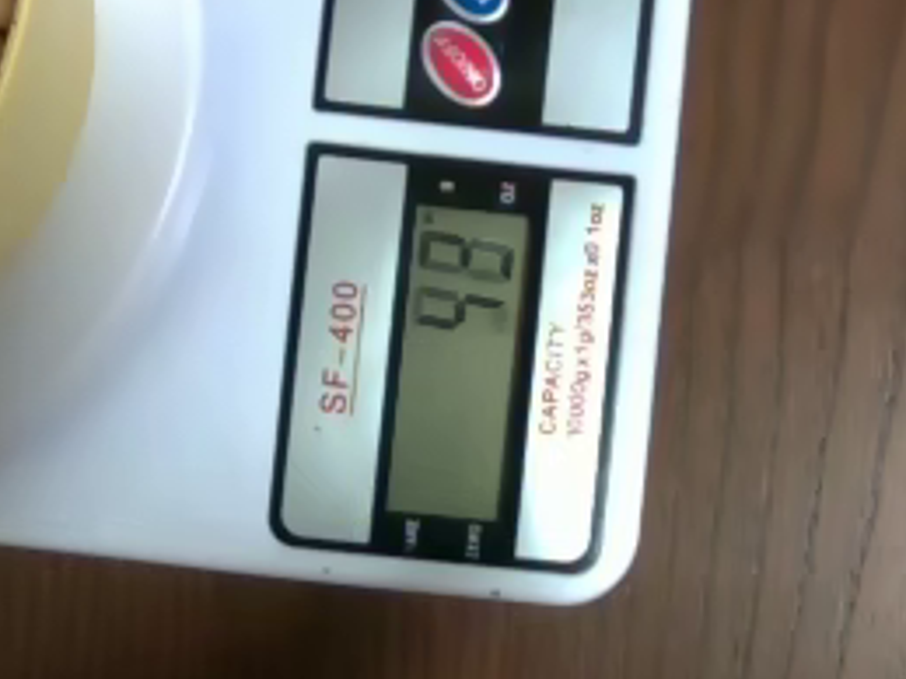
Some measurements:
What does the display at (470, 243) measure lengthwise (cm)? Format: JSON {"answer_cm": 5.2}
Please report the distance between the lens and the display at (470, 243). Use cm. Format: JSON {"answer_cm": 19.6}
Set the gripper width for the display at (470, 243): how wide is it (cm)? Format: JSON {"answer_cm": 2.0}
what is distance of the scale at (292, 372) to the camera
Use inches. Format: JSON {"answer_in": 7.7}
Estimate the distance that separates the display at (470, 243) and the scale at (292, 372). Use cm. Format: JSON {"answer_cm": 3.8}
